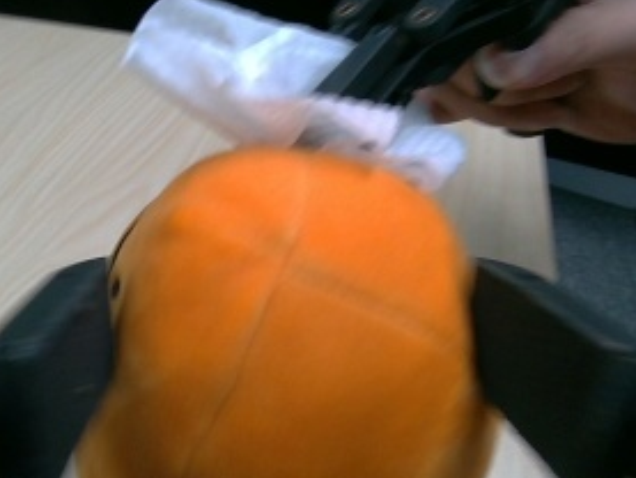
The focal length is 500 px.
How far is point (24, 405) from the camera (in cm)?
6.3
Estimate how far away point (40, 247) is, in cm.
27.4
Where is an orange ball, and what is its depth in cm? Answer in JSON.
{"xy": [288, 348], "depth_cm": 8.1}
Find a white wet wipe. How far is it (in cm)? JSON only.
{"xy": [219, 58], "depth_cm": 12.0}
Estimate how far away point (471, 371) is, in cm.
9.0
